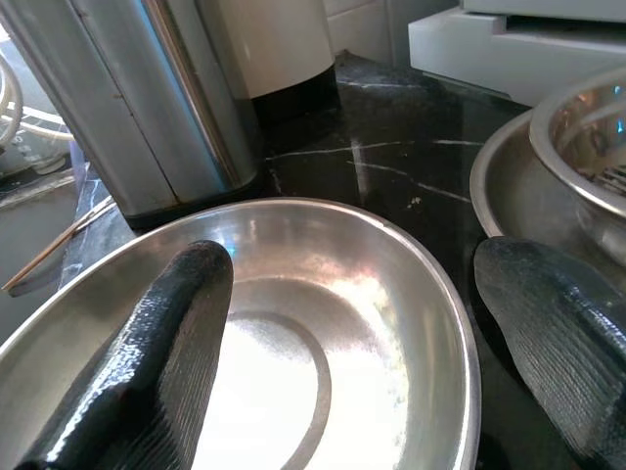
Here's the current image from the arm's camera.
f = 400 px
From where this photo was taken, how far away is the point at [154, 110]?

About 24 centimeters.

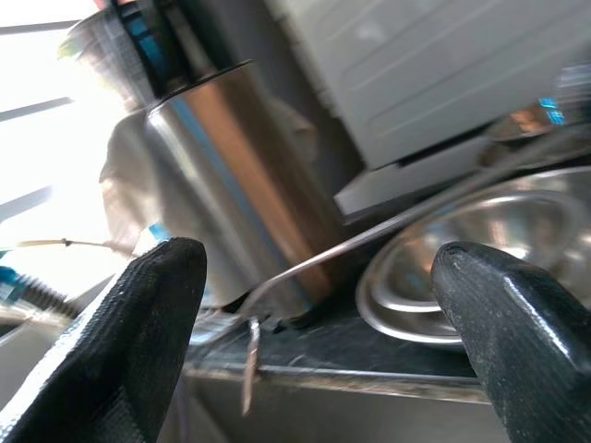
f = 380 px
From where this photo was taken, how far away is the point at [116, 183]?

About 39 centimeters.

